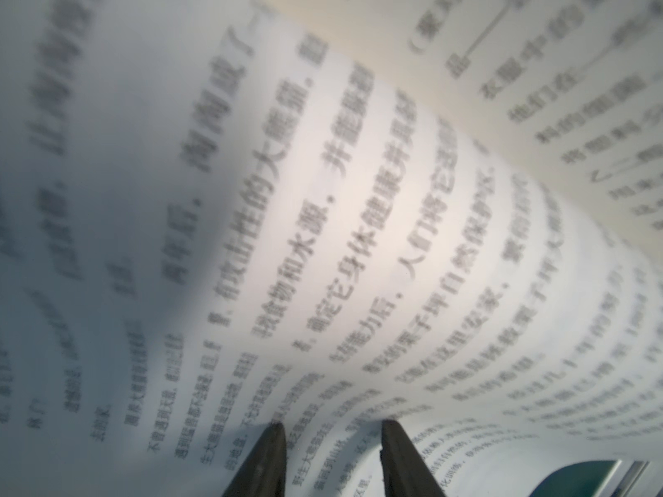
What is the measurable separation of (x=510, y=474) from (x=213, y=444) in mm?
118

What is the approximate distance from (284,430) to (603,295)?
93mm

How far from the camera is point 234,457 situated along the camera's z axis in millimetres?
86

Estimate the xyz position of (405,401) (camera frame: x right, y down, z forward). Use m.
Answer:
(0.021, 0.041, 0.078)

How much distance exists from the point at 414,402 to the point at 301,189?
64 mm

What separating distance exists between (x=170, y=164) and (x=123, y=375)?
0.056m

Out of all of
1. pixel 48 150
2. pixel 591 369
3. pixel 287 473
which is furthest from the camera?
pixel 287 473

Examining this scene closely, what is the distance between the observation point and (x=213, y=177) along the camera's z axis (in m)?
0.051

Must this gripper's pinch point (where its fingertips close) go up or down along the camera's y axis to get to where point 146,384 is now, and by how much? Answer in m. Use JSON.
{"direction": "up", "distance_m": 0.019}

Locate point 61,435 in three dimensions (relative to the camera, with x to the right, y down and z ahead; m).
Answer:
(-0.077, 0.050, 0.079)

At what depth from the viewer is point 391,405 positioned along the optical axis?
0.262ft

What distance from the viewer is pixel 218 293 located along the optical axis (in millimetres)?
58

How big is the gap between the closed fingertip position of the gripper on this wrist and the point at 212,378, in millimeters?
45

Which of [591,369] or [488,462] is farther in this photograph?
[488,462]

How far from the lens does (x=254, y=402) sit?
0.252ft

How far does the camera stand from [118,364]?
0.071 meters

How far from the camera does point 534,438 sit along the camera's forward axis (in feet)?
0.305

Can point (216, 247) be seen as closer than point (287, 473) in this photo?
Yes

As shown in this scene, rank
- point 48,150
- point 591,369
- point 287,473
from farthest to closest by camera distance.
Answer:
point 287,473, point 591,369, point 48,150

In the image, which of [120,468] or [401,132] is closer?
[401,132]

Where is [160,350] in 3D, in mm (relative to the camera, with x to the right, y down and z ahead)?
(-41, 23, 68)

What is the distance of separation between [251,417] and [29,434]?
61 mm

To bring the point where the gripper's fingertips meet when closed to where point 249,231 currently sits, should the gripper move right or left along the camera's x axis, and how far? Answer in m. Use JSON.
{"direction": "left", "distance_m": 0.018}

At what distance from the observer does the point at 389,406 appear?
0.262 ft

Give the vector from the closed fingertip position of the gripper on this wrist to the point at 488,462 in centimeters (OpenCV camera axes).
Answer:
(5.9, 2.4, 1.0)

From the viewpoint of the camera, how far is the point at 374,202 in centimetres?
5.3

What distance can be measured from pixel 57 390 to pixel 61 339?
0.056 feet
